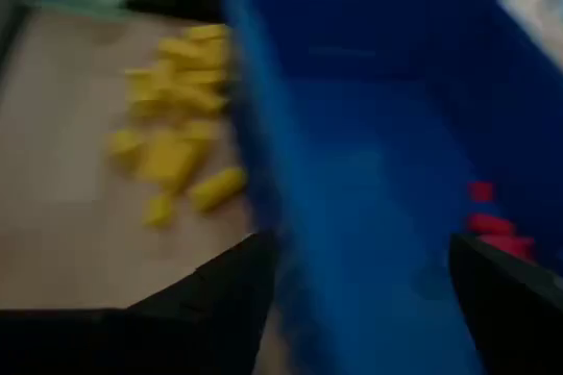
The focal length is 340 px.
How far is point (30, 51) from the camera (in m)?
0.454
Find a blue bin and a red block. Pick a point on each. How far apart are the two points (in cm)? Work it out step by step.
Blue bin: pixel (405, 100), depth ≈ 63.6 cm
Red block: pixel (486, 224), depth ≈ 50.5 cm
Gap across the image ≈ 23.7 cm
Depth gap = 63.6 - 50.5 = 13.1 cm
Straight-line distance = sqrt(gap across the image^2 + depth gap^2) = sqrt(23.7^2 + 13.1^2) = 27.1 cm
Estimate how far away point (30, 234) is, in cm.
33.5
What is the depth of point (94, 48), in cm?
49.1
